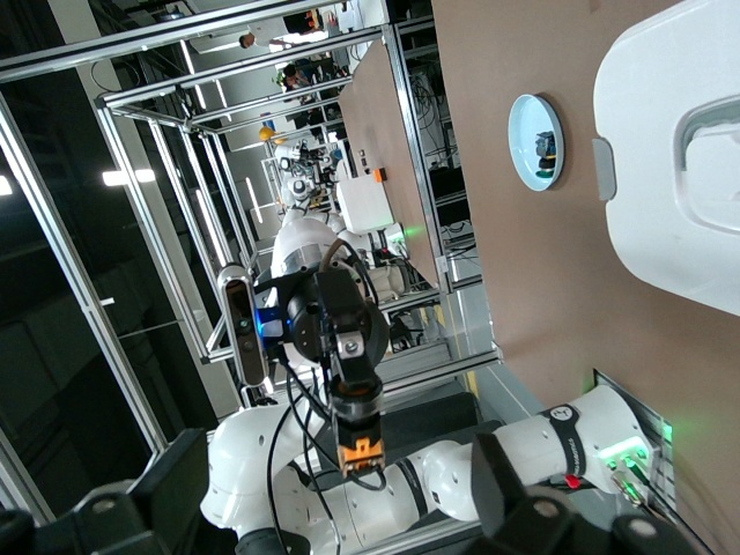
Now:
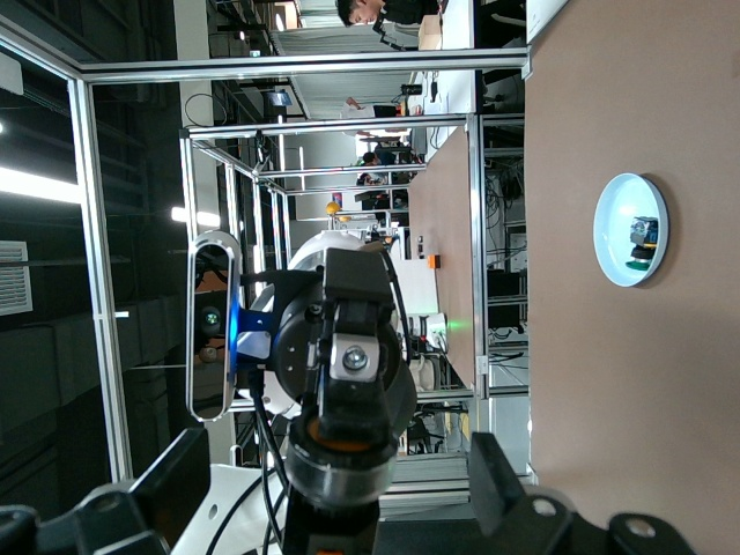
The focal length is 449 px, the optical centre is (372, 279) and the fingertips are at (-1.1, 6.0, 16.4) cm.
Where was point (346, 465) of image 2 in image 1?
[360, 401]
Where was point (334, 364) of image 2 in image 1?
[341, 351]
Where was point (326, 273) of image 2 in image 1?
[324, 297]
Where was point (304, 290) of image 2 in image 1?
[299, 287]
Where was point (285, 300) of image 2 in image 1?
[286, 297]
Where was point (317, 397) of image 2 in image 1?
[335, 368]
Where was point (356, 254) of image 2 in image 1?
[335, 276]
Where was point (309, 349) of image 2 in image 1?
[320, 338]
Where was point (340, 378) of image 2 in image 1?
[345, 358]
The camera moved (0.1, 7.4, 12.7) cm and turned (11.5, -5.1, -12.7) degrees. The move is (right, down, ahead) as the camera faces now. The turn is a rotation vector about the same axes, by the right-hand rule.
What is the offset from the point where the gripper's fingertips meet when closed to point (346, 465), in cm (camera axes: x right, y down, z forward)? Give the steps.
Match in image 1: (360, 401)
Lens distortion: small
With the camera's turn undone = (360, 401) rotated by (-11.5, 5.1, 12.7) degrees = (361, 502)
Shift in y = 502 - 465 = 37 px
Pixels from centre = 502 - 279 = 223 px
Depth = (focal length × move down - pixels from centre × move ahead) / shift = (449 × 7.4 - 223 × 12.7) / 37 = (3322.6 - 2832.1) / 37 = 490.5 / 37 = 13.3 cm
Right of the camera = (x - centre x) × depth / focal length = (346 - 372) × 13.3 / 449 = -0.8 cm
Down from the camera = (y - centre y) × depth / focal length = (465 - 279) × 13.3 / 449 = 5.5 cm
From the fingertips = (right, down, depth) - fingertips = (-0.8, 5.5, 13.3) - (-1.1, 6.0, 16.4) = (0.3, -0.5, -3.1) cm
Between the fingers? maybe
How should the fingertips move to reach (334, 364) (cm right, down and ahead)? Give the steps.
Match in image 1: (341, 351)
Lens distortion: small
With the camera's turn undone = (341, 351) rotated by (-11.5, 5.1, 12.7) degrees = (354, 442)
Shift in y = 442 - 364 = 78 px
Pixels from centre = 442 - 279 = 163 px
Depth = (focal length × move down - pixels from centre × move ahead) / shift = (449 × 7.4 - 163 × 12.7) / 78 = (3322.6 - 2070.1) / 78 = 1252.5 / 78 = 16.1 cm
Right of the camera = (x - centre x) × depth / focal length = (334 - 372) × 16.1 / 449 = -1.4 cm
Down from the camera = (y - centre y) × depth / focal length = (364 - 279) × 16.1 / 449 = 3.0 cm
From the fingertips = (right, down, depth) - fingertips = (-1.4, 3.0, 16.1) - (-1.1, 6.0, 16.4) = (-0.3, -3.0, -0.3) cm
Between the fingers? no
